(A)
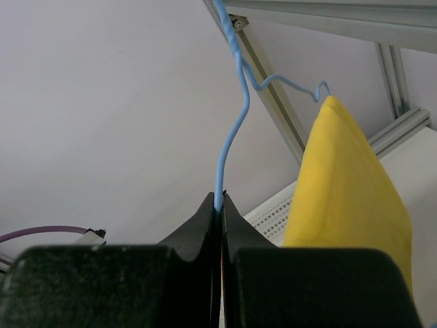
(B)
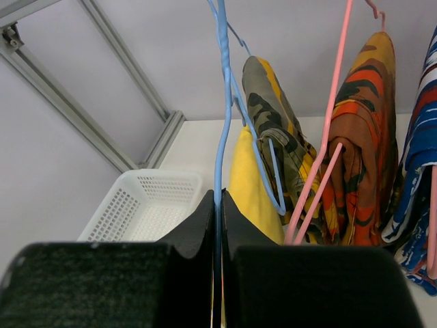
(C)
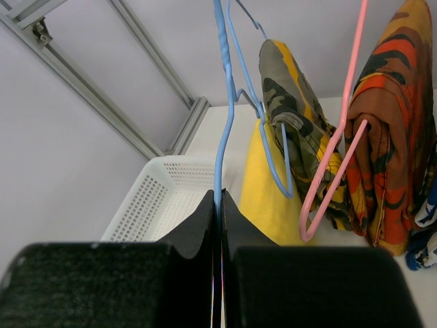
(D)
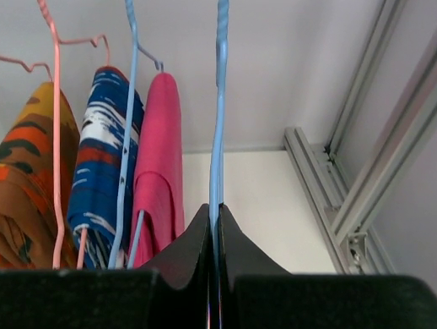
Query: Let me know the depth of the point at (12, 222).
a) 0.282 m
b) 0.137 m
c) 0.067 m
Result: a)
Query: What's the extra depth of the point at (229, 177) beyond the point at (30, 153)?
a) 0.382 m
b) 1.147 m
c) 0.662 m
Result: a)
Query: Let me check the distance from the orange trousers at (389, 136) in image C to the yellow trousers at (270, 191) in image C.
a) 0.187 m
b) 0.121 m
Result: b)
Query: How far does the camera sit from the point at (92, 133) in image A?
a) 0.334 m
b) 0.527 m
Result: b)
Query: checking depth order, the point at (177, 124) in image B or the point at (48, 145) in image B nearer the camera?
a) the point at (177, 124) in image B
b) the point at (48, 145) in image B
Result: b)
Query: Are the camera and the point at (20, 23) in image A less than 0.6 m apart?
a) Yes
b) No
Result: a)
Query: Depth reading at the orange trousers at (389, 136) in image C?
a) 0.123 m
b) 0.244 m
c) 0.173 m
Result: b)
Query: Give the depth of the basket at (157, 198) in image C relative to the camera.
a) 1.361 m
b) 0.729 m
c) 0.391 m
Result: b)
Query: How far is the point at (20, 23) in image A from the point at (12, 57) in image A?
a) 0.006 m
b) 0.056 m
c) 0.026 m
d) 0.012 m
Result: b)
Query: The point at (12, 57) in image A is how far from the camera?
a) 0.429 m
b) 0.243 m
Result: a)
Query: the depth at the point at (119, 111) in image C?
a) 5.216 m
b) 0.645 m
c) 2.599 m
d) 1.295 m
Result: b)
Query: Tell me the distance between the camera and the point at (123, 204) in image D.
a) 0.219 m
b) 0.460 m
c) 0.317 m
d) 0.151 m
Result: c)
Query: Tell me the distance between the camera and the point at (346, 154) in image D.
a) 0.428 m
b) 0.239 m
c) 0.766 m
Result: c)
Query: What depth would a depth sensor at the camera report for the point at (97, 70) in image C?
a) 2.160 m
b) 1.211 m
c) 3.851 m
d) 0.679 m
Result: d)
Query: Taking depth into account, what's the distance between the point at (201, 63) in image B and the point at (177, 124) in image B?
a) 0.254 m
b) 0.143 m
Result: a)
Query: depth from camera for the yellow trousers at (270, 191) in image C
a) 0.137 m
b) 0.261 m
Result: b)
